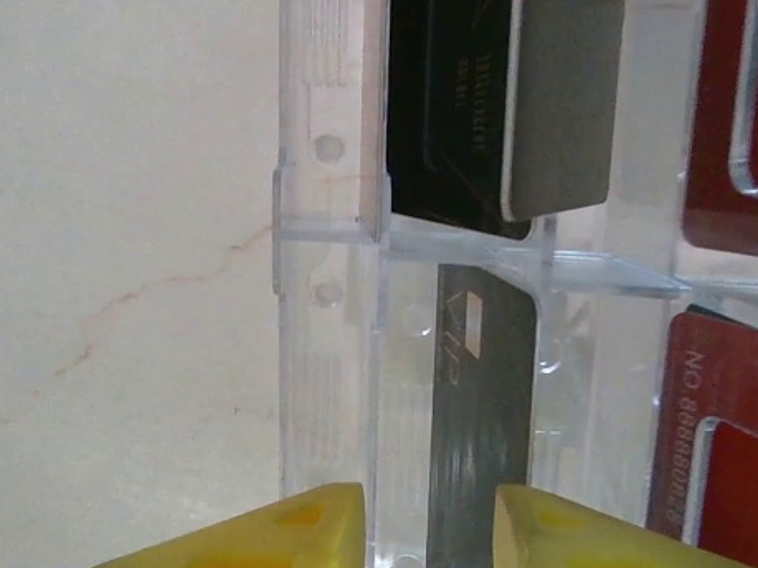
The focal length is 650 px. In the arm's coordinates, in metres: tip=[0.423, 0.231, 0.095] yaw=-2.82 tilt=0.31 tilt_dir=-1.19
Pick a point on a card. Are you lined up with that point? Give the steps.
Card: at (486, 319)
Spot straight below the gripper: (434, 434)
Error right in the image ≈ 0.009 m
Error up in the image ≈ 0.026 m
Image right, in the arm's axes = (cos(yaw), sin(yaw)) = (cos(-2.82), sin(-2.82)) = (-0.949, -0.316)
Image up, in the arm's axes = (-sin(yaw), cos(yaw)) = (0.316, -0.949)
Move = error right × image right + error up × image up = 0.009 × (-0.949, -0.316) + 0.026 × (0.316, -0.949) = (0.000, -0.028) m
Goal = tip + move = (0.423, 0.231) + (0.000, -0.028) = (0.423, 0.203) m
Distance to move = √(0.000² + (-0.028)²) = 0.028 m
Lined up (within 0.02 m)? 0.028 ≥ 0.02, so no
